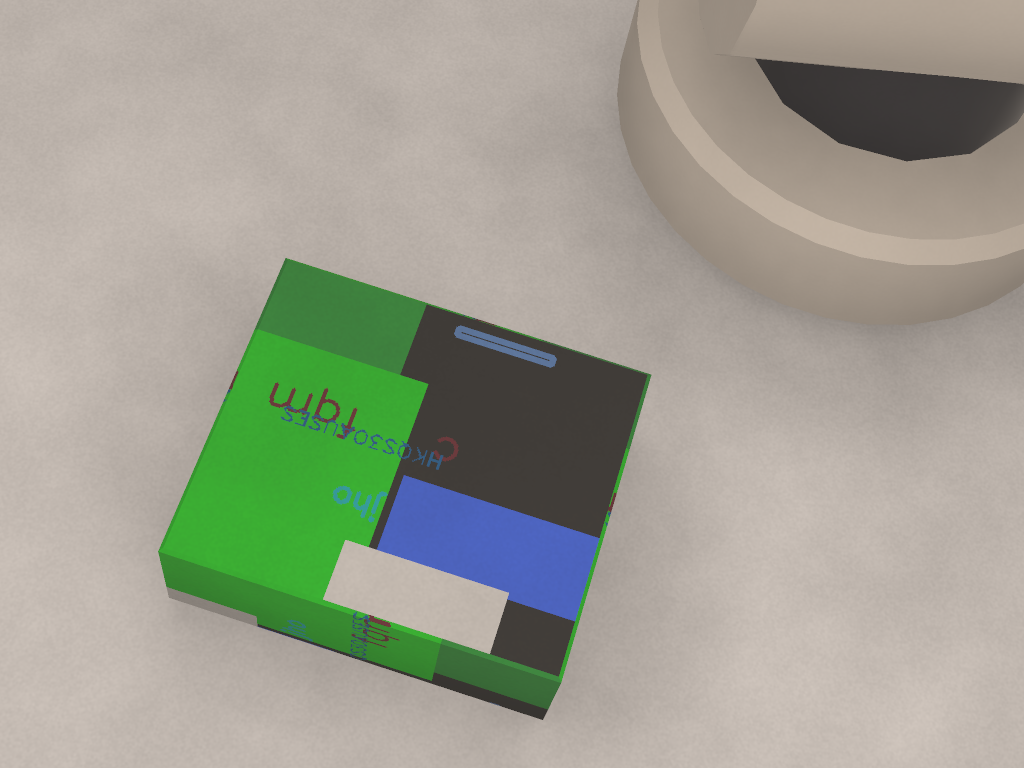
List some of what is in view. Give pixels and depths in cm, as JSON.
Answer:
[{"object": "box", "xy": [407, 488], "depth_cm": 31.4}]

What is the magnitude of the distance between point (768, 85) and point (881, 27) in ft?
0.200

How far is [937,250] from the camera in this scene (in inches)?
13.66

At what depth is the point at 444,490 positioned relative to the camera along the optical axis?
1.032 feet

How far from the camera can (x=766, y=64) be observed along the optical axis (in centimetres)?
35.9

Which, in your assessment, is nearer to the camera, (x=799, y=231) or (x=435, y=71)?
(x=799, y=231)

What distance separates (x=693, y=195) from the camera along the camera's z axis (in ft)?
1.187

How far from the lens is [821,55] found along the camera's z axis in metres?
0.312

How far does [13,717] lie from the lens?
1.029ft

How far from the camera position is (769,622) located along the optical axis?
34.0 centimetres

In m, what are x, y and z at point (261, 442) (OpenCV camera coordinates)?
(-0.049, 0.011, 0.315)

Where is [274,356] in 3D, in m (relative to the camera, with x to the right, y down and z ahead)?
(-0.048, -0.006, 0.323)

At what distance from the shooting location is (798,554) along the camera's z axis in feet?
1.141

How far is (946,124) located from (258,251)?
0.154m

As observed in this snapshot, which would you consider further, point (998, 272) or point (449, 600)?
point (998, 272)

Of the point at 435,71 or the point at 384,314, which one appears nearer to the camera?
the point at 384,314

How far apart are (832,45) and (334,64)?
135 millimetres

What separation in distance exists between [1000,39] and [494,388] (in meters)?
0.118
